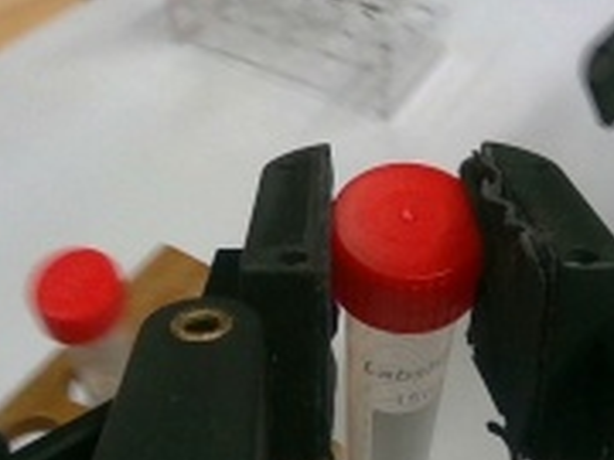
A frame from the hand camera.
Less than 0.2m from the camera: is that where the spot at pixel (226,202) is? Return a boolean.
false

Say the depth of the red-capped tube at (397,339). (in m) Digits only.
0.09

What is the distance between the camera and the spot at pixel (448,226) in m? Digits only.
0.09

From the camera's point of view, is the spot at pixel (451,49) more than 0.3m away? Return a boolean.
true

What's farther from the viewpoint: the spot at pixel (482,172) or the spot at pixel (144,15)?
spot at pixel (144,15)

